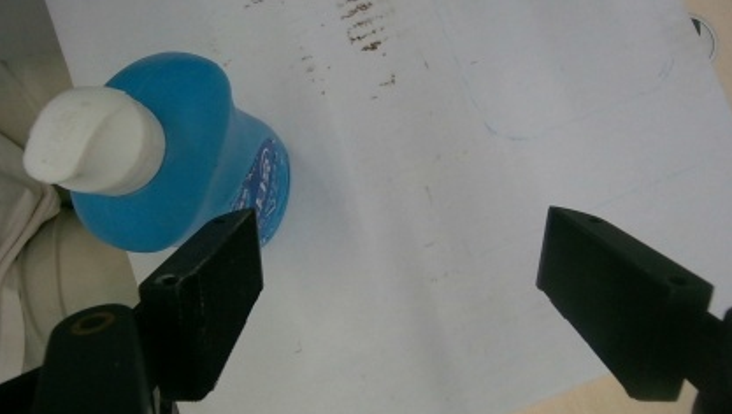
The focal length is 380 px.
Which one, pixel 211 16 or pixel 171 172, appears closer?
pixel 171 172

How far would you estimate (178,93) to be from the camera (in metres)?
0.14

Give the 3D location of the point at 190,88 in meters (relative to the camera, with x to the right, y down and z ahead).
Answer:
(-0.065, -0.044, 0.142)

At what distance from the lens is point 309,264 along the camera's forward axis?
0.30 m

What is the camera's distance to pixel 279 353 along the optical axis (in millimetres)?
290

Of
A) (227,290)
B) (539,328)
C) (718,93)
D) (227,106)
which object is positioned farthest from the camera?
(718,93)

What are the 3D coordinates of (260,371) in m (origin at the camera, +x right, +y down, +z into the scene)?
(-0.080, 0.125, 0.288)

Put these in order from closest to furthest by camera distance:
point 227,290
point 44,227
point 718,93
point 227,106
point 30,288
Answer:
point 227,290, point 227,106, point 718,93, point 30,288, point 44,227

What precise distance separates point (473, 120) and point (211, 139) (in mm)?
226

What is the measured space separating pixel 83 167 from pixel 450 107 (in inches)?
10.33

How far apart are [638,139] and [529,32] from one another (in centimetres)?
12.6

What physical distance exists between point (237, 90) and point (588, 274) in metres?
0.29

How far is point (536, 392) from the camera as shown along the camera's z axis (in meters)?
0.29

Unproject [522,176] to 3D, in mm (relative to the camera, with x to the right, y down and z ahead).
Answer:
(126, -25, 307)

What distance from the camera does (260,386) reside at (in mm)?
287

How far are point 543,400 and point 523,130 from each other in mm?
213

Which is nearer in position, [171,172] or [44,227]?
[171,172]

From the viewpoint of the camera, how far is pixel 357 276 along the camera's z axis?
0.30 metres

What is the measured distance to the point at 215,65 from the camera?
0.16m

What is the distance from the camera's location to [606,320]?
79mm

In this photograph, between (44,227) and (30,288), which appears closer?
(30,288)

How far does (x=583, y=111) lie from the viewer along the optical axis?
314mm

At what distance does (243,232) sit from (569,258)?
78 millimetres
